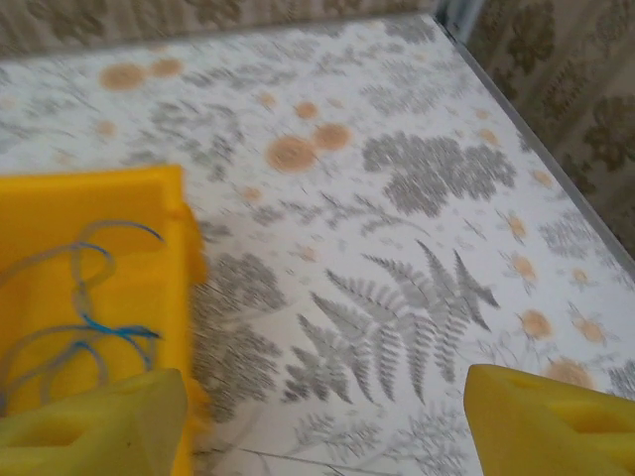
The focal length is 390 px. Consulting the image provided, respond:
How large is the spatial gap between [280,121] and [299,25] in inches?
6.29

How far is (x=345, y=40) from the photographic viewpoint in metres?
0.408

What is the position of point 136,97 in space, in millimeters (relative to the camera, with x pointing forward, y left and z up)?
(343, 164, 125)

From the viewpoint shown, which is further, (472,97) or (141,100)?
(472,97)

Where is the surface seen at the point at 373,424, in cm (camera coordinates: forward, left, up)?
(22.0, -3.0, -10.7)

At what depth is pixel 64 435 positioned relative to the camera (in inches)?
2.84

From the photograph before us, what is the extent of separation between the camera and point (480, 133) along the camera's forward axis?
0.349 meters

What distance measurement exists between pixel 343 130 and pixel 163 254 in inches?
7.19

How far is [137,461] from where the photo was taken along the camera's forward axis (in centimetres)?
7.1

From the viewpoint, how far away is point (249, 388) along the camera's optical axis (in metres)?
0.226

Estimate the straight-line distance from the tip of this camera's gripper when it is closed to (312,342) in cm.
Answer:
15.2

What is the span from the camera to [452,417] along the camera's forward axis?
225 millimetres

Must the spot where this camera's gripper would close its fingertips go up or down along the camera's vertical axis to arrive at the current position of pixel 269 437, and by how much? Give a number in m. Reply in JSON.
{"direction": "down", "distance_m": 0.075}

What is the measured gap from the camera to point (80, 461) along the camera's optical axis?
5.7 centimetres

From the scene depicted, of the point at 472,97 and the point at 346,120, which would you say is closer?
the point at 346,120

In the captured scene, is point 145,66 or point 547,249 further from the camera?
point 145,66

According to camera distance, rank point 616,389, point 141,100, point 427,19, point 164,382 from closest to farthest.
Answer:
point 164,382
point 616,389
point 141,100
point 427,19

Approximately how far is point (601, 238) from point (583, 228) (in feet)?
0.046

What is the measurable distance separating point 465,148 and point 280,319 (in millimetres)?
220

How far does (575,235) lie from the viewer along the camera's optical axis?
29.7 centimetres

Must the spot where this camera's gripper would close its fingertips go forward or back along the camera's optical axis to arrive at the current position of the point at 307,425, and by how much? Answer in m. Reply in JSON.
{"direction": "forward", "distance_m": 0.124}

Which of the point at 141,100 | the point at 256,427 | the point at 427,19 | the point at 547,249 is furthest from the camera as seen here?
the point at 427,19

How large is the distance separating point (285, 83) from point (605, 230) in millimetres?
297

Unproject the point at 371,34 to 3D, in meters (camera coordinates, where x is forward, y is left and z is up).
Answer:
(0.417, -0.055, 0.221)

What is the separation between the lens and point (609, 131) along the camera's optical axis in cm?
34.1

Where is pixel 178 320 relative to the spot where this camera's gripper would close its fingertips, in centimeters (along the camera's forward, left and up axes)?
(7.5, 6.3, -0.1)

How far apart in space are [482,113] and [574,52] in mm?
102
